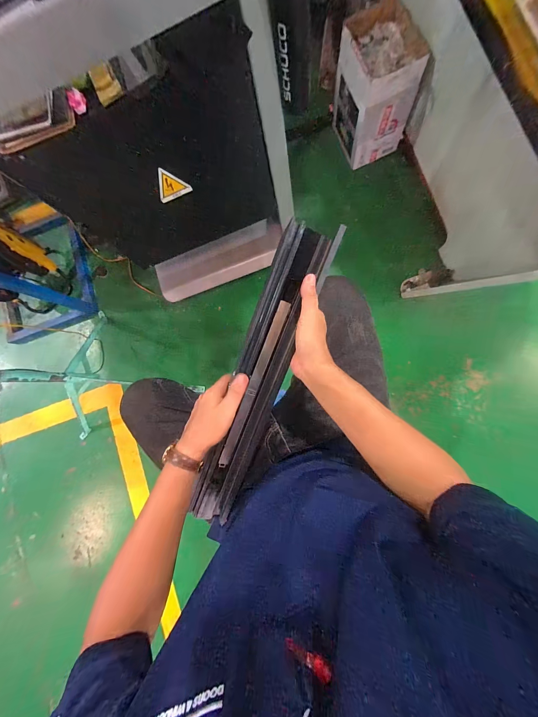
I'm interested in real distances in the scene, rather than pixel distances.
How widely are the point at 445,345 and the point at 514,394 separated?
1.741 ft

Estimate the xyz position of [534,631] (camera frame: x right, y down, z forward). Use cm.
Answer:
(21.2, 21.8, 21.3)

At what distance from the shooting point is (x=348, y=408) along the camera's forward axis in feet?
1.21

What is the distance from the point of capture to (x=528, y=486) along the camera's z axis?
51.02 inches

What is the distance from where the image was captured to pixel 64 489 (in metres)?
1.45

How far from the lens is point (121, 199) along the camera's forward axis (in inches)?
30.82

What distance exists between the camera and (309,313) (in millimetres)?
377

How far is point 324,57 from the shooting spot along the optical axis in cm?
127.6

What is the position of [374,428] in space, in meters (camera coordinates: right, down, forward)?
(0.140, 0.094, 0.356)

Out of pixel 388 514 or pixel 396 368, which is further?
pixel 396 368

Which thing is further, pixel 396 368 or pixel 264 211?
pixel 396 368

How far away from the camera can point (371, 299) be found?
1.32 m

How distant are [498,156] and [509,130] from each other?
0.214 feet

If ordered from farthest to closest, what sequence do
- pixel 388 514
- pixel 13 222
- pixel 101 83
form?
pixel 13 222
pixel 101 83
pixel 388 514

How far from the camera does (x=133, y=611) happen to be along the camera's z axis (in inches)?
13.23

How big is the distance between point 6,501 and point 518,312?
9.285ft

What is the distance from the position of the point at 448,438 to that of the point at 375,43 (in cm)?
154.7

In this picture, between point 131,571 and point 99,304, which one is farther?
point 99,304

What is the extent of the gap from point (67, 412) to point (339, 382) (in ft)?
5.29

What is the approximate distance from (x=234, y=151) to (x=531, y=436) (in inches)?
68.42

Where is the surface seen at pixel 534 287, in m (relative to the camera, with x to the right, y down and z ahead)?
(1.186, -0.316, 1.187)

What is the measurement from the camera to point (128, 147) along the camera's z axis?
2.220 feet

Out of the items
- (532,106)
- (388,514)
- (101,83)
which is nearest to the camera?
(388,514)
